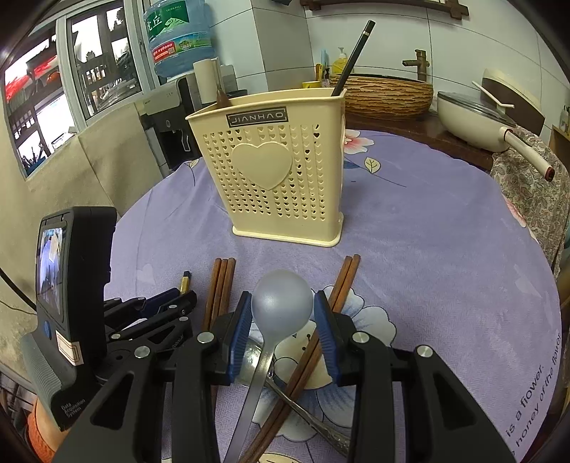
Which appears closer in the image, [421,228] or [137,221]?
[421,228]

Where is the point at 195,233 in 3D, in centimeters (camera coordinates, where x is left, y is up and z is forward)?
(12.3, 1.0, 28.4)

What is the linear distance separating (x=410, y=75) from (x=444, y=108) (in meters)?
0.434

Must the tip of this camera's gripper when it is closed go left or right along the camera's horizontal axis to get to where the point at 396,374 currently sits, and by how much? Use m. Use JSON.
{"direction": "right", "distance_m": 0.041}

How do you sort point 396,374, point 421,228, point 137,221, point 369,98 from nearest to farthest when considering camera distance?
1. point 396,374
2. point 421,228
3. point 137,221
4. point 369,98

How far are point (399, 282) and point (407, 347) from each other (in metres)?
0.064

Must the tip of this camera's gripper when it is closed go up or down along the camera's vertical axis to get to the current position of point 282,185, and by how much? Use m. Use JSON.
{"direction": "up", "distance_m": 0.088}

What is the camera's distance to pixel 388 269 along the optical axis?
199 millimetres

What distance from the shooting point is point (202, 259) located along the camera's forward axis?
0.248 metres

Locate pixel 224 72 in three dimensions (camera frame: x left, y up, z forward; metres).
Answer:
(0.242, 0.682, 0.663)

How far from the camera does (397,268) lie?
0.197 metres

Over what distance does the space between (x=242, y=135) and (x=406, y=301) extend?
204 millimetres

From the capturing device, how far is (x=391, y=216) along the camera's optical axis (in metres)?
0.249

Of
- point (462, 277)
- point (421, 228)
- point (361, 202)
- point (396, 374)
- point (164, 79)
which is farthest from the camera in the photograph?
point (164, 79)

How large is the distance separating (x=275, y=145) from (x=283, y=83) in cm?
81.7

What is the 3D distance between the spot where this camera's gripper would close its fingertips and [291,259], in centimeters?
10.2

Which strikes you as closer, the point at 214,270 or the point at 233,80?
the point at 214,270

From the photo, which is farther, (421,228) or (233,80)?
(233,80)

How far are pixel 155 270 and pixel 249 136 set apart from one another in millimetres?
203

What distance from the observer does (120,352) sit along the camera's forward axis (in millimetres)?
71

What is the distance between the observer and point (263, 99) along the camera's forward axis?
7.69 inches

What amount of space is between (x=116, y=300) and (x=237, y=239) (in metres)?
0.159

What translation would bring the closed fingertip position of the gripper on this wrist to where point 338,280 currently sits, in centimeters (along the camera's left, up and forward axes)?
(-4.9, 0.0, 6.7)

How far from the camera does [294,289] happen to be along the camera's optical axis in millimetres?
122

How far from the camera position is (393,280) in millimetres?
189

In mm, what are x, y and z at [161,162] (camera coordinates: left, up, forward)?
(602, 383, 901)

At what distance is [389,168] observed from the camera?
13.05 inches
